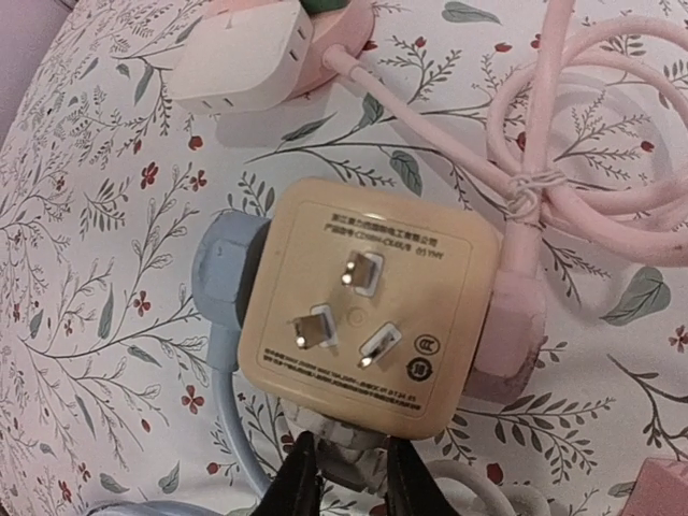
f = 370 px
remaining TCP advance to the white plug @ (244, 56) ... 9.5cm
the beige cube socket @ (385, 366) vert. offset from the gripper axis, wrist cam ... Up 3.2cm
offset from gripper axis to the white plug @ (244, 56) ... Left 4.3cm, up 10.7cm
